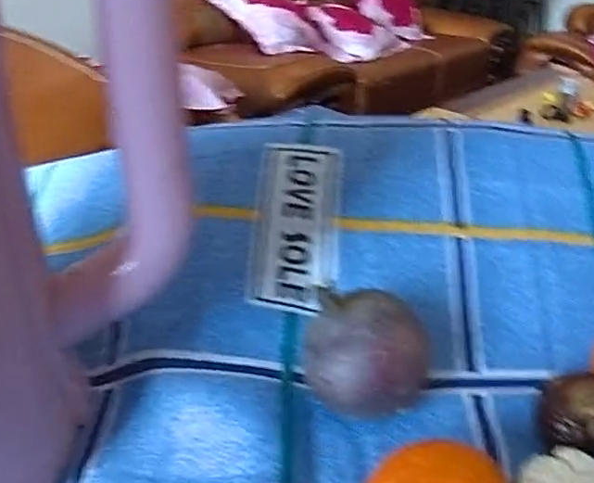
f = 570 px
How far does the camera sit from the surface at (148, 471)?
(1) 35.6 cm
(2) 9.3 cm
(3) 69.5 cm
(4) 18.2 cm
4
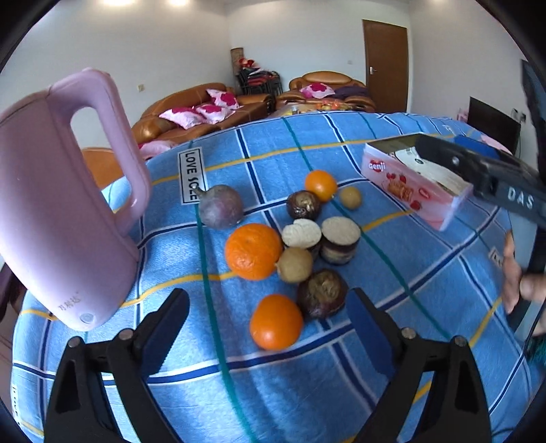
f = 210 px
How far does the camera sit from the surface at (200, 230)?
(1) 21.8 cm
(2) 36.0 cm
1
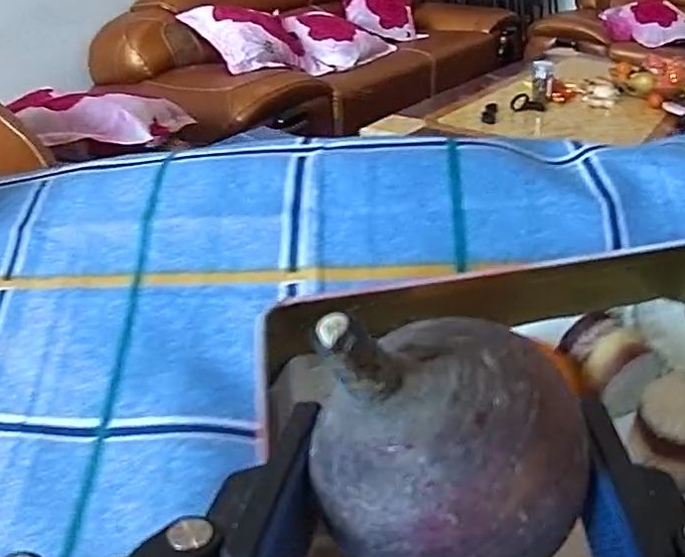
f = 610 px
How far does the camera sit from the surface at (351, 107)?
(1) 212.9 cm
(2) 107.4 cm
1
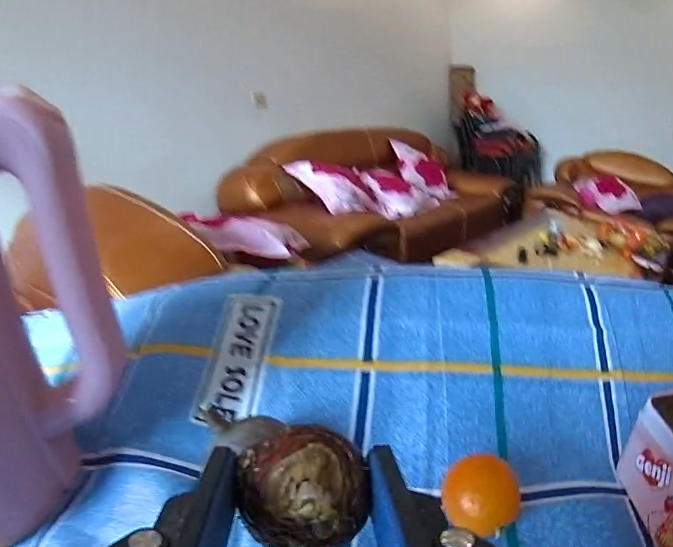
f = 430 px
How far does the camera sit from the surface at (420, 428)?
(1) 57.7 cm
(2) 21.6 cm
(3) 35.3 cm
2
